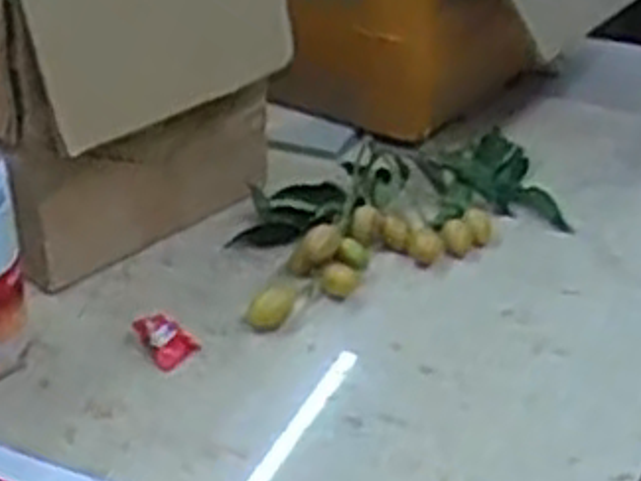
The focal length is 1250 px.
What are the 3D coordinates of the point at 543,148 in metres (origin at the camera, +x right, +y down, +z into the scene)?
(0.174, -0.071, 0.972)

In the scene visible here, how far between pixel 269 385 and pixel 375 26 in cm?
33.9

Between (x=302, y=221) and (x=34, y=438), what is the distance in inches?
9.93

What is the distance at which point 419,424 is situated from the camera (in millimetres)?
685

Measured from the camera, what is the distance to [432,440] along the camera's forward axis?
673 millimetres

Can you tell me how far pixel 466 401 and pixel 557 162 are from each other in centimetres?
30.6

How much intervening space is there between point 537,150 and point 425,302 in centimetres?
23.5

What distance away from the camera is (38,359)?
727 millimetres

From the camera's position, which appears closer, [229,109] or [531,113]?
[229,109]

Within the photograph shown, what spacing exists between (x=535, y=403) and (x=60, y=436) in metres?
0.261

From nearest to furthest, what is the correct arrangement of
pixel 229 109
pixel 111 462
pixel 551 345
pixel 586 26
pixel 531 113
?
pixel 111 462 → pixel 551 345 → pixel 229 109 → pixel 531 113 → pixel 586 26

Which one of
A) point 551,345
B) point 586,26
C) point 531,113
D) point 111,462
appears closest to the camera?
point 111,462

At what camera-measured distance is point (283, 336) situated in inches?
29.82

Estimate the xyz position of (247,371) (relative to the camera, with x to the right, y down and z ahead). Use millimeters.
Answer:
(-43, 77, 732)

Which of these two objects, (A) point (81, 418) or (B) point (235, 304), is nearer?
(A) point (81, 418)

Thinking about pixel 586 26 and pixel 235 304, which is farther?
pixel 586 26

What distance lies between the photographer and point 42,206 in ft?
2.505

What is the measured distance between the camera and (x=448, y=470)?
2.116ft

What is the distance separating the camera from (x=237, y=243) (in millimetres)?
850

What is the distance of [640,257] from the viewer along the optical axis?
839mm

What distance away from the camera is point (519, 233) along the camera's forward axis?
33.70 inches

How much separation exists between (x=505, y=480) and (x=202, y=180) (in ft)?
1.083

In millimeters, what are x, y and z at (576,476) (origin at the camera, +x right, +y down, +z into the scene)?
(133, 123, 648)
